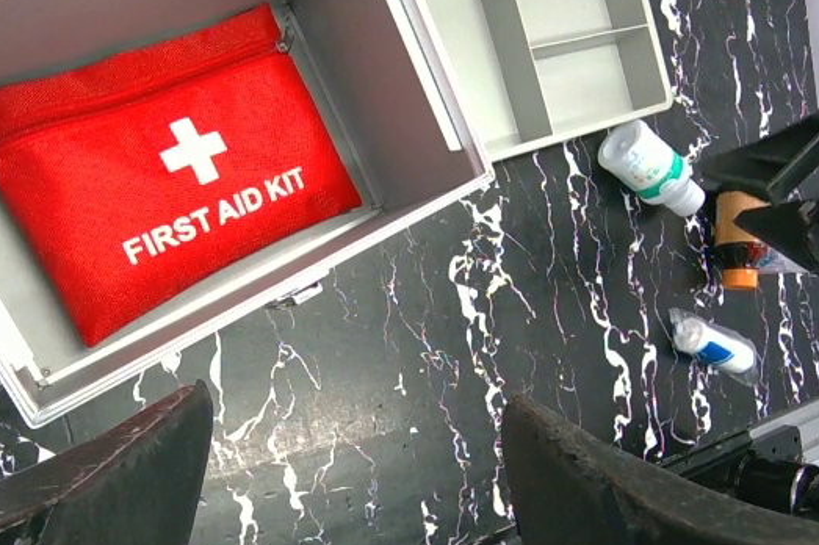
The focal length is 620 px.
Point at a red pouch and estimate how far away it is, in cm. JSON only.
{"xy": [163, 160], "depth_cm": 32.7}
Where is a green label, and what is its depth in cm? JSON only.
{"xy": [675, 171], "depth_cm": 50.5}
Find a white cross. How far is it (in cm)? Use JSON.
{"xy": [194, 151], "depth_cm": 33.5}
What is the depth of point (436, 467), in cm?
44.9
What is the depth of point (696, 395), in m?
0.582
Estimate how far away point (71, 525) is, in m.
0.079
